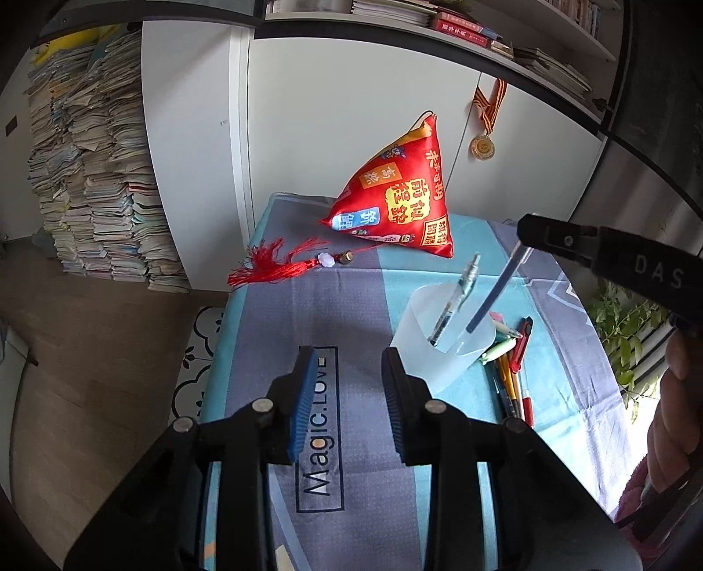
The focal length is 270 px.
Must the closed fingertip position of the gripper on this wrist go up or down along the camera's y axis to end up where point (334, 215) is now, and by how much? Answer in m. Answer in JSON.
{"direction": "up", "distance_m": 0.117}

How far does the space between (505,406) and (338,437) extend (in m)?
0.179

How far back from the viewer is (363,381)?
9.87 inches

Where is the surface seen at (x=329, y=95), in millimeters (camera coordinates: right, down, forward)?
(-52, -421, 482)

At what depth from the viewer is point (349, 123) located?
53.5 centimetres

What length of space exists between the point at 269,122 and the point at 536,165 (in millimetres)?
738

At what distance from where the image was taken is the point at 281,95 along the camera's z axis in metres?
0.473

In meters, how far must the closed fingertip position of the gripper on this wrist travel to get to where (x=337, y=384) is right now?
0.129

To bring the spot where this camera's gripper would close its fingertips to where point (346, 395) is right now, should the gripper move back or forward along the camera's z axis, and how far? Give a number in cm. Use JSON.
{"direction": "forward", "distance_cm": 10.9}

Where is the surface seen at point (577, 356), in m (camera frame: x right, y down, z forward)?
(0.348, 0.108, 0.297)

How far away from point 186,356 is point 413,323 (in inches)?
32.44

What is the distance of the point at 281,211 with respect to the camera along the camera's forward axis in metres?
0.423

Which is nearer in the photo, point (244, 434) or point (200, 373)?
point (244, 434)

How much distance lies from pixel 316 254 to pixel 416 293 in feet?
0.615

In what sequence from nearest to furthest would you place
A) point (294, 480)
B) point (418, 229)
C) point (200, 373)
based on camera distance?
point (294, 480)
point (418, 229)
point (200, 373)

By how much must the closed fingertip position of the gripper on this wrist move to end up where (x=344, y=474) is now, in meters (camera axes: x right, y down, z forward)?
(-0.007, 0.122, 0.055)

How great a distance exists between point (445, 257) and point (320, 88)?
449 millimetres

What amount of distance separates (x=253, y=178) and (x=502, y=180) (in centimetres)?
69.0

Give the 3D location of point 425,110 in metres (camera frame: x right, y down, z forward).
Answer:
(0.167, -0.409, 0.510)

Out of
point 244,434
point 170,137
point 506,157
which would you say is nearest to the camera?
point 244,434

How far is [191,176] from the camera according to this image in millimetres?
531

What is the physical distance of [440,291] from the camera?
0.218m

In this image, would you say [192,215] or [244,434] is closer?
[244,434]

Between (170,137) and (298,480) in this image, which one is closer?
(298,480)

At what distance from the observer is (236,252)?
0.724 meters

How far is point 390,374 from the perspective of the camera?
10.4 cm

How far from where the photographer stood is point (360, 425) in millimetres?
220
